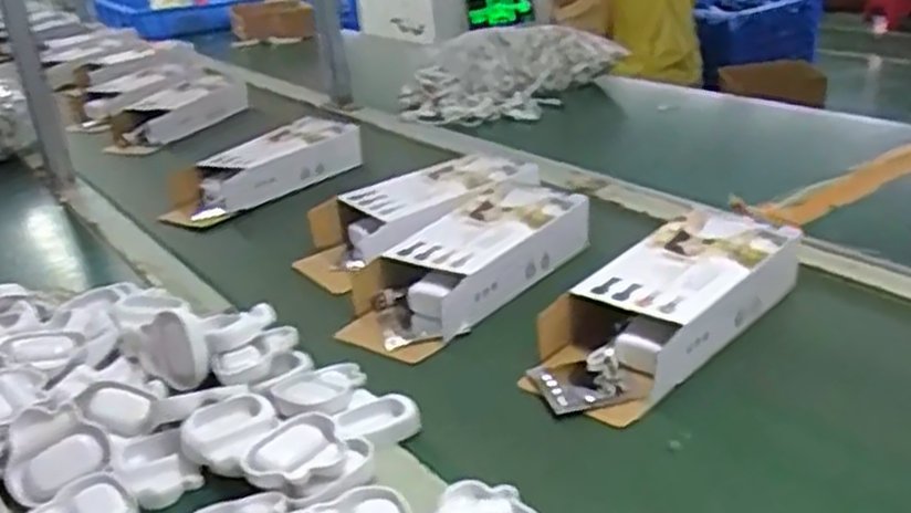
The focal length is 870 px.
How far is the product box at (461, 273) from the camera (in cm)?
76.6
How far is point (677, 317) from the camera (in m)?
0.637
